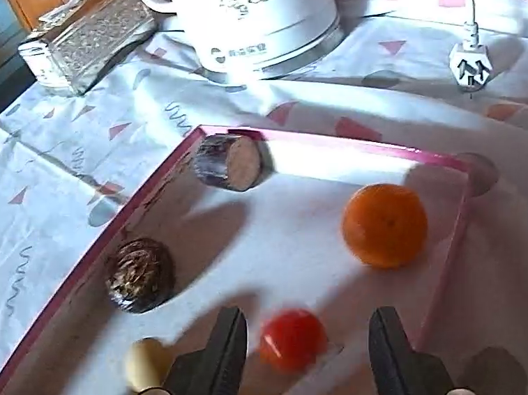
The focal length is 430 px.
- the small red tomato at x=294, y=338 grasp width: 3 cm
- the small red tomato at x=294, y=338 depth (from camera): 18 cm
